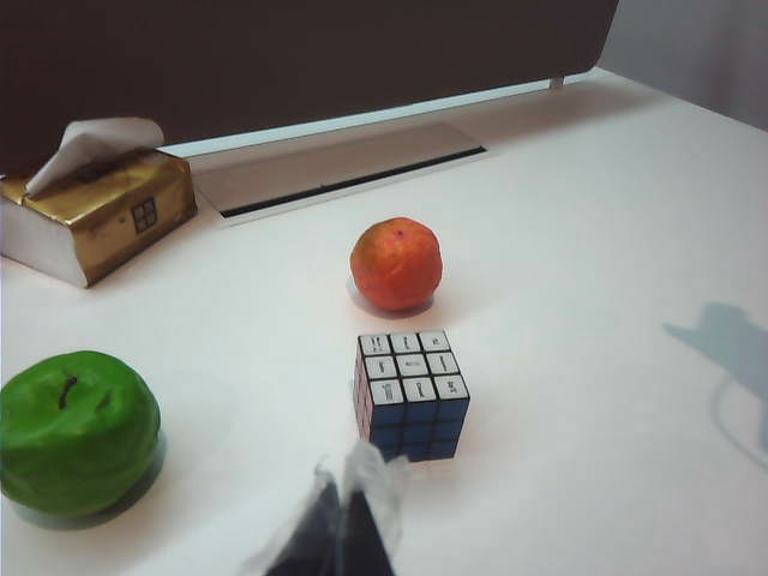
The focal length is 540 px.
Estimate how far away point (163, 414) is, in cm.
34.6
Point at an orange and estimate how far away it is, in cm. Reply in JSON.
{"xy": [396, 261], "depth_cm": 40.4}
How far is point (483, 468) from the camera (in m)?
0.341
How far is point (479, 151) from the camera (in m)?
0.720
